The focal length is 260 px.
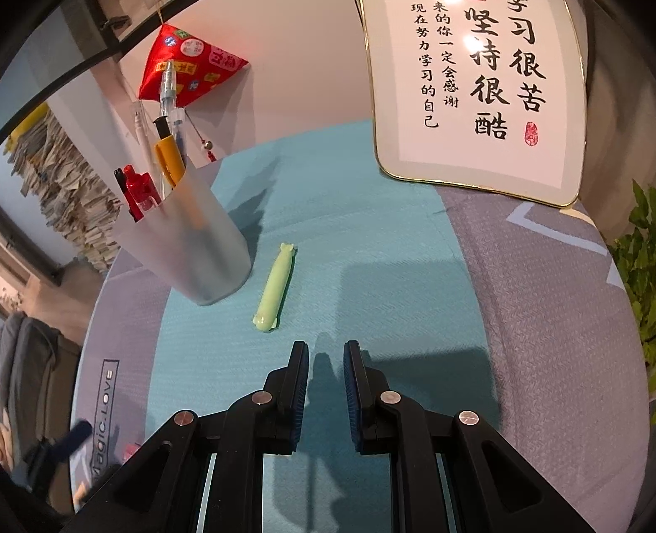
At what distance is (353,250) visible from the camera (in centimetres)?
18.3

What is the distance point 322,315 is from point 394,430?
10.2cm

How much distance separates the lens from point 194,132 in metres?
0.500

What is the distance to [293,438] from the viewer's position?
0.066 m

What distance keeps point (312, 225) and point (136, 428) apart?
23.5 cm

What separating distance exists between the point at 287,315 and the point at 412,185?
14.8 centimetres

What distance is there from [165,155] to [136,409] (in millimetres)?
202

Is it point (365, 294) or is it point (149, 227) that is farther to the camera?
point (365, 294)

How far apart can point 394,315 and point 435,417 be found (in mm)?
83

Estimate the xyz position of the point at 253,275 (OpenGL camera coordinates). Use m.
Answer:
(-0.058, -0.007, -0.195)

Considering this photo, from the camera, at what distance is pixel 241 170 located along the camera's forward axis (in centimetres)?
30.3

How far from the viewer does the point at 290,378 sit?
0.089 m

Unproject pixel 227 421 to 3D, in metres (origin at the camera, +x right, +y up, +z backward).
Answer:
(-0.030, -0.046, -0.062)

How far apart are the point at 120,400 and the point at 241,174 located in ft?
0.946

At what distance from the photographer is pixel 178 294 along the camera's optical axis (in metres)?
0.208

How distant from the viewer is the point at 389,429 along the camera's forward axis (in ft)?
0.215

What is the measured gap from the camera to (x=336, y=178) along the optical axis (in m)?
0.236

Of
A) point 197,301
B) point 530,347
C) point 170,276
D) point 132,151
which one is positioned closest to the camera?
point 530,347

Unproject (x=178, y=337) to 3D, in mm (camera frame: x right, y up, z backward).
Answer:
(-124, -57, -181)

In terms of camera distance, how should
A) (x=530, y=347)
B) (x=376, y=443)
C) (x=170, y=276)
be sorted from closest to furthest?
(x=376, y=443) < (x=530, y=347) < (x=170, y=276)

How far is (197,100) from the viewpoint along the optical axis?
1.413 ft

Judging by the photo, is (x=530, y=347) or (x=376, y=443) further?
(x=530, y=347)

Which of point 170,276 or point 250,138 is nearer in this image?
point 170,276
